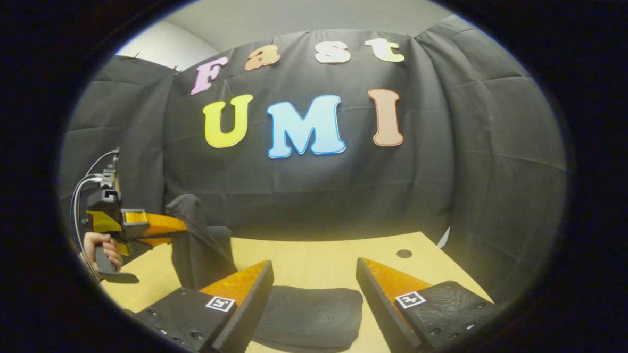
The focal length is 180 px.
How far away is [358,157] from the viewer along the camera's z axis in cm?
75.1

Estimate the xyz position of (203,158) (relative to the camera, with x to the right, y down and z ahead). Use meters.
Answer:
(-0.686, -0.134, 0.889)

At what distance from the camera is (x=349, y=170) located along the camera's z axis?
29.87 inches

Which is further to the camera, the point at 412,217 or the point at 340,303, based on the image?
the point at 412,217

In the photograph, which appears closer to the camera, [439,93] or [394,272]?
[394,272]

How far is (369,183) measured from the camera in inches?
29.96

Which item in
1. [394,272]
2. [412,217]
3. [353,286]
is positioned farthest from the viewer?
[412,217]

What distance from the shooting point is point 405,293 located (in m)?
0.068

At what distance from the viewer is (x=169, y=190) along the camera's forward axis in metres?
0.999

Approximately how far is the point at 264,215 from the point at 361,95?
855 mm

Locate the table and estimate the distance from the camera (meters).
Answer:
(313, 265), 0.466 meters

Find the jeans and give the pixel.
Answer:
[307,318]

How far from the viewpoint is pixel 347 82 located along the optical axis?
2.454 ft

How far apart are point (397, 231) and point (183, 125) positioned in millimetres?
1580

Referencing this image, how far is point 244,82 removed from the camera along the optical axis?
2.744ft

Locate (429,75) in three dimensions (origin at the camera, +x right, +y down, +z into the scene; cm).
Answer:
(65.7, -67.2, 63.5)

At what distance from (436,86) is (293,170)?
96.8 cm

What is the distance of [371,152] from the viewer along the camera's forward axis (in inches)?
29.70

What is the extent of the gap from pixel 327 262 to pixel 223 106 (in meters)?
1.073
